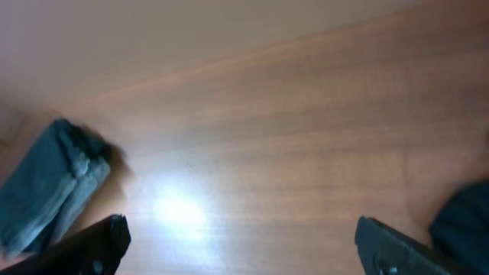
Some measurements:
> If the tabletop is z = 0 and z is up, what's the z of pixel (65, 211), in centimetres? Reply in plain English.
Its height is 4 cm.
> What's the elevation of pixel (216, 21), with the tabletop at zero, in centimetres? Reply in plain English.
Its height is 10 cm.
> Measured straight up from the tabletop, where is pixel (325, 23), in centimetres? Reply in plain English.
Its height is 2 cm.
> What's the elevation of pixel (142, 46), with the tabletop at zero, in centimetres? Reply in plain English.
Its height is 10 cm.
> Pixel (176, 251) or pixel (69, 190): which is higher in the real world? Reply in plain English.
It's pixel (69, 190).
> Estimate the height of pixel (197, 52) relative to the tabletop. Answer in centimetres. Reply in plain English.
It's 4 cm up.
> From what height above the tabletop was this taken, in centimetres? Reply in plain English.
The camera is at 39 cm.
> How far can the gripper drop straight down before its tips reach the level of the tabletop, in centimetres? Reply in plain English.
The tips are 30 cm up.
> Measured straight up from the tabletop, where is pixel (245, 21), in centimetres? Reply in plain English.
Its height is 8 cm.
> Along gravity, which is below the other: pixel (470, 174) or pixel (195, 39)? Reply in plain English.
Pixel (470, 174) is lower.
